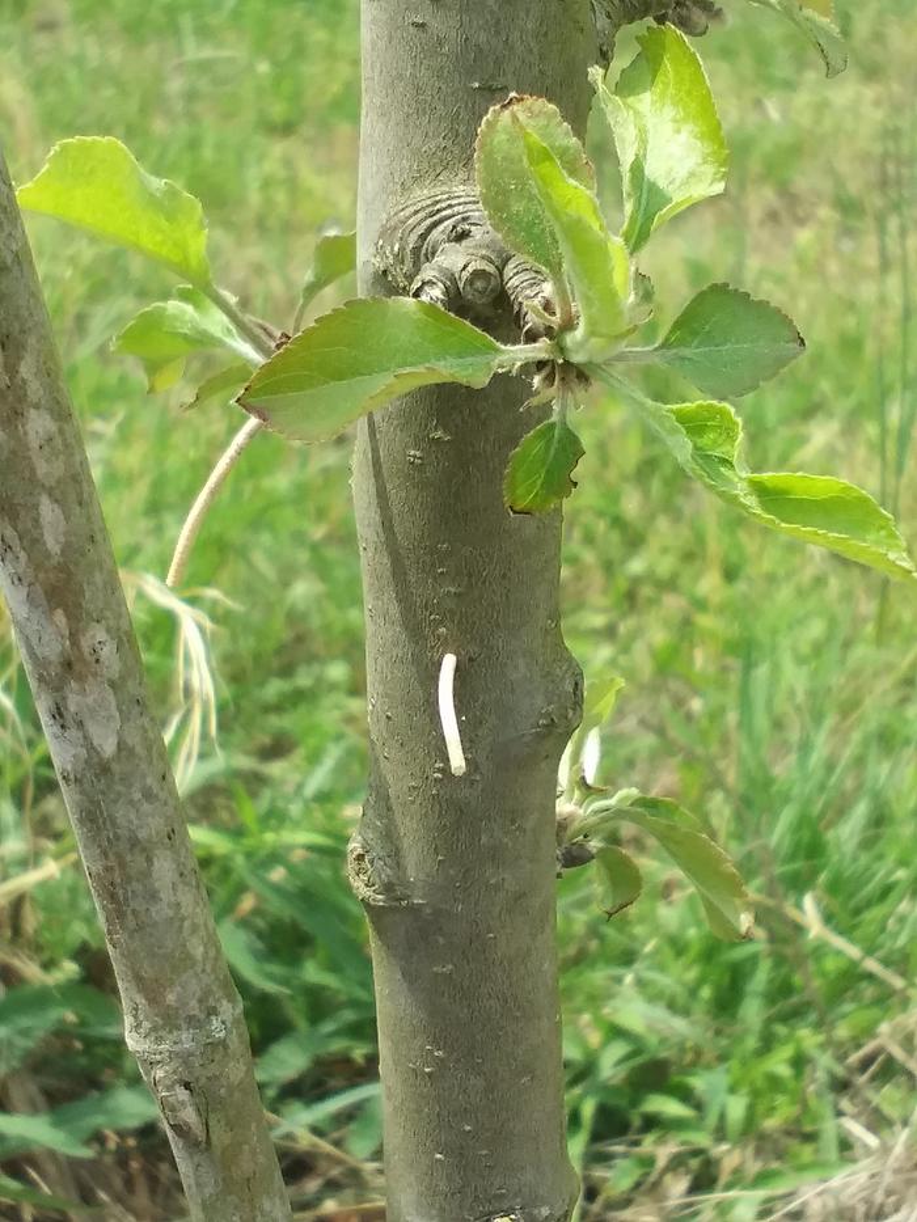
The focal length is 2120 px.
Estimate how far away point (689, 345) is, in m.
0.36
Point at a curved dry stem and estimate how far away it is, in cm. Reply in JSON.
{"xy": [208, 499], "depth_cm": 42.1}
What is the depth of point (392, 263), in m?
0.36
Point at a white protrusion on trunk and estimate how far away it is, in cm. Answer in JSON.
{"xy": [451, 715], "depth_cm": 37.6}
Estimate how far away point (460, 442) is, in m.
0.37
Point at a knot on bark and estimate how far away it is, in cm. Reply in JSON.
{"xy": [457, 259], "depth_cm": 34.5}
